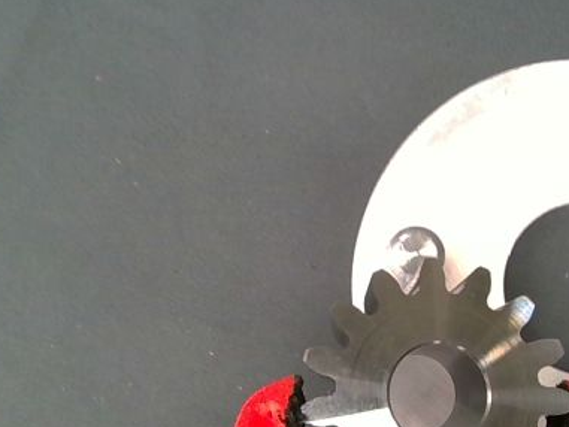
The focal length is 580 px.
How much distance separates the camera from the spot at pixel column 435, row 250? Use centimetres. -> Looks like 13.6 cm.
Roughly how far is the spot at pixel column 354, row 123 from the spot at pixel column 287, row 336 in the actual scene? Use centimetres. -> Approximately 6.6 cm.
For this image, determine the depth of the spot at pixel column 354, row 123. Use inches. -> 6.9 in.
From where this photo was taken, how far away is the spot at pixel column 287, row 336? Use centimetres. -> The spot at pixel column 287, row 336 sits about 16.7 cm away.
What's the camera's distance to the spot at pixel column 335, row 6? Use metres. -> The depth is 0.183 m.
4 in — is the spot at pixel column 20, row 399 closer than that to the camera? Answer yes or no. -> no
